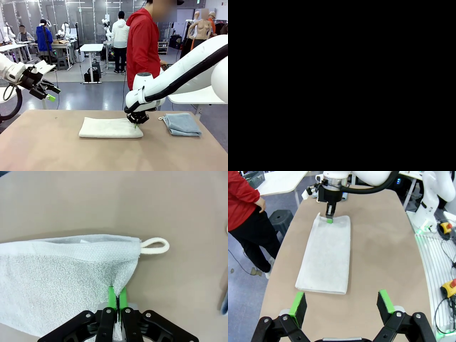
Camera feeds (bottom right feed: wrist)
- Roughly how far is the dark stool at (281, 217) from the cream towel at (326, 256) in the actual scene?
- About 1.13 m.
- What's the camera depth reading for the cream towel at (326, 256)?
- About 0.48 m.
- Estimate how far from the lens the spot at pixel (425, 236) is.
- About 0.75 m.
